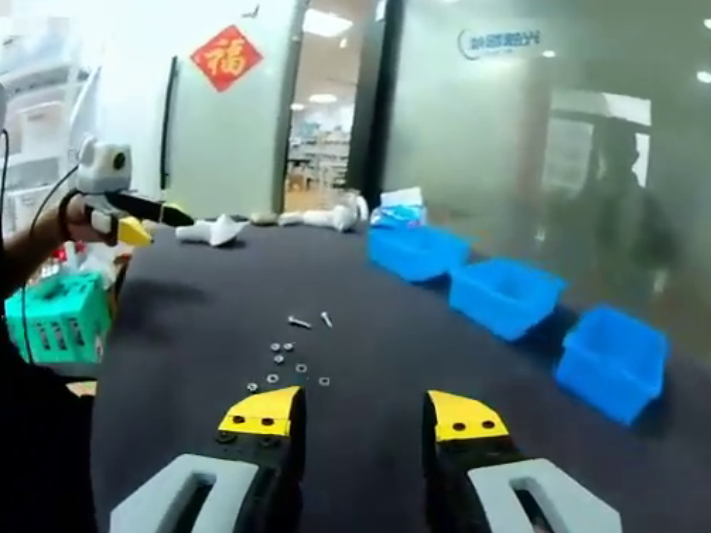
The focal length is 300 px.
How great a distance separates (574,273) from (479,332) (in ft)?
1.033

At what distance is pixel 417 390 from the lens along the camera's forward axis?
23.9cm

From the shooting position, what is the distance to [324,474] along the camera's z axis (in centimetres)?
15.6

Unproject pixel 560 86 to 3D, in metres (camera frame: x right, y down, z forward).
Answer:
(0.409, -0.355, 0.413)

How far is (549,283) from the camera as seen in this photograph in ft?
1.262

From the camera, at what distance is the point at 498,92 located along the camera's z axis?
543 mm

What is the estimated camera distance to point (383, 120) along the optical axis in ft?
2.912

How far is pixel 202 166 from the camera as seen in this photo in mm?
1520

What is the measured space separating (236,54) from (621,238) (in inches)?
75.49

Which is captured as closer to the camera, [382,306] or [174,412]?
[174,412]

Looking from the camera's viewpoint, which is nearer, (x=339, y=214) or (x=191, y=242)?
(x=191, y=242)

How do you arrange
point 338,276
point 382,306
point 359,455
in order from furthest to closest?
point 338,276, point 382,306, point 359,455

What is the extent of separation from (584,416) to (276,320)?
33.5 cm

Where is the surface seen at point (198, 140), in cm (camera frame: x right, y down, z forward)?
(-91.5, -71.2, 144.9)

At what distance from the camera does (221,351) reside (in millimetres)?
254

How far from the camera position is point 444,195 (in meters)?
0.742

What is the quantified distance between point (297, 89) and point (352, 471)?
6.138 feet

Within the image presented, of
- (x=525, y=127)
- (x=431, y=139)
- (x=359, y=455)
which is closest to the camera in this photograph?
(x=359, y=455)

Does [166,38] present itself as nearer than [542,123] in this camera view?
No

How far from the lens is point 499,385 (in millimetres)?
245

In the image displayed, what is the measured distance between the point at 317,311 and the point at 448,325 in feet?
0.519

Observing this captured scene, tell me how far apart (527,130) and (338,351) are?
1.873ft

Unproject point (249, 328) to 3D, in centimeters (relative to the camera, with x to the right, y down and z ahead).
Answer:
(-11.1, 6.6, 29.7)
